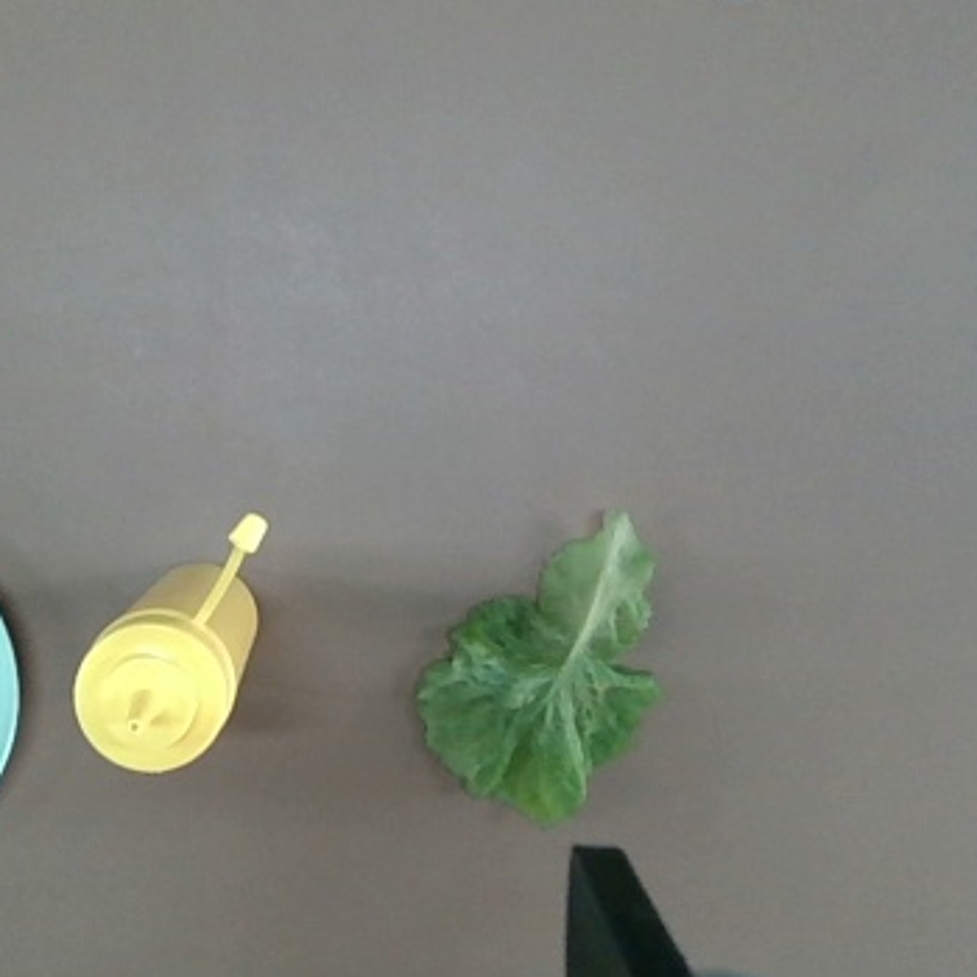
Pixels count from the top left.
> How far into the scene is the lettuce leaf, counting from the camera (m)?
Approximately 0.580 m
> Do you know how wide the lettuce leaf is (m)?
Approximately 0.147 m
